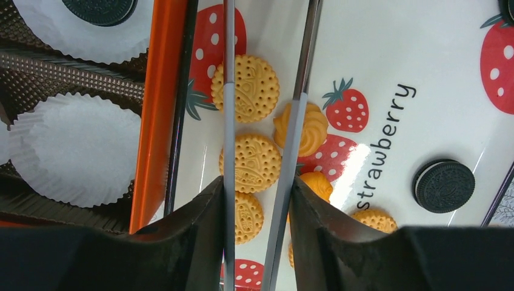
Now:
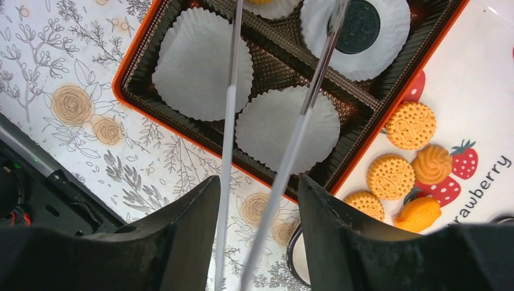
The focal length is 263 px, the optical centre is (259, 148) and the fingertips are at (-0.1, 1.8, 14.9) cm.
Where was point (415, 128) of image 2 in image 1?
[248, 91]
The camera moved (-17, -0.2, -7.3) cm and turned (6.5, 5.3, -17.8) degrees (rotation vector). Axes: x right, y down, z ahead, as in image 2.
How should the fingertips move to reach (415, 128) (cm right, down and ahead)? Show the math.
In image 1: (248, 91)
Lens distortion: small
With the camera's turn undone = (248, 91) rotated by (-6.5, -5.3, 17.8) degrees = (237, 117)
Disparity in x = 237 - 415 = -178 px
Pixels from centre = 237 - 259 = -22 px
Depth = (focal length * move right - pixels from centre * move ahead) / disparity = (263 * (-17) - (-22) * (-7.3)) / (-178) = (-4471 - 160.6) / (-178) = -4631.6 / (-178) = 26.0 cm
Right of the camera: about 15.6 cm
Down from the camera: about -2.0 cm
From the fingertips = (right, down, depth) - fingertips = (15.6, -2.0, 26.0) - (-0.1, 1.8, 14.9) = (15.7, -3.8, 11.1) cm
Would the fingertips close on that exact spot? no
